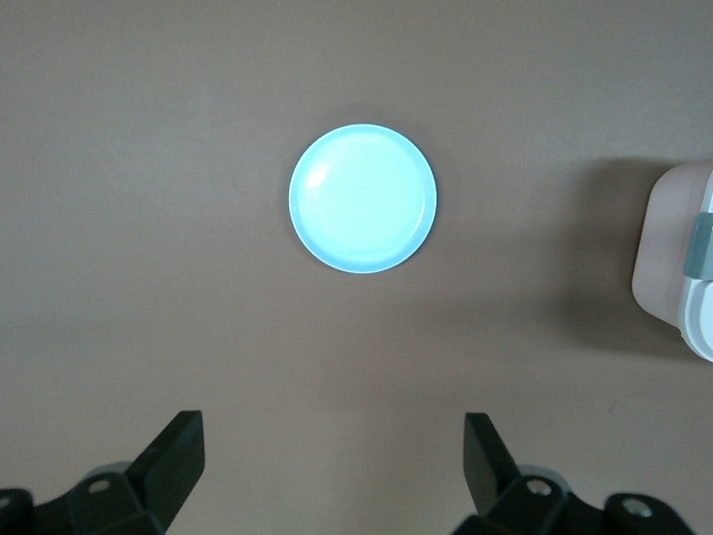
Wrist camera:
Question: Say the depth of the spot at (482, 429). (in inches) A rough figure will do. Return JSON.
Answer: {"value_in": 5}

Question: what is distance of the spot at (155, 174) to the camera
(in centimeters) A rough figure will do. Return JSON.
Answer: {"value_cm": 58}

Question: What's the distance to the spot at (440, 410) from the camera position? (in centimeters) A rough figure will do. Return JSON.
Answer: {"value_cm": 62}

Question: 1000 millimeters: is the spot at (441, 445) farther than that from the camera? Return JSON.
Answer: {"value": false}

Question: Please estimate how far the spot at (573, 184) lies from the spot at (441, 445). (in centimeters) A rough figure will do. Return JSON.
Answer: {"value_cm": 40}

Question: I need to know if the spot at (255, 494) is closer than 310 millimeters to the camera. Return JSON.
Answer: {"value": false}

